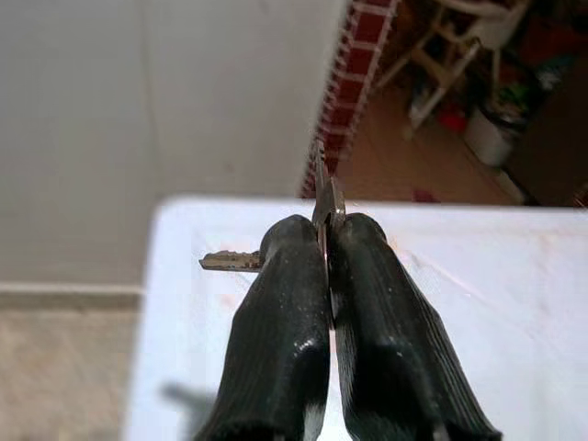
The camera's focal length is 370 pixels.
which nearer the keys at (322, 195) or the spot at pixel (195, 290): the keys at (322, 195)
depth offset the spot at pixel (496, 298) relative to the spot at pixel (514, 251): -4.1 centimetres
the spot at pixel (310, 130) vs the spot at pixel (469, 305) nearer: the spot at pixel (469, 305)
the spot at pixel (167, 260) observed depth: 22.7 centimetres
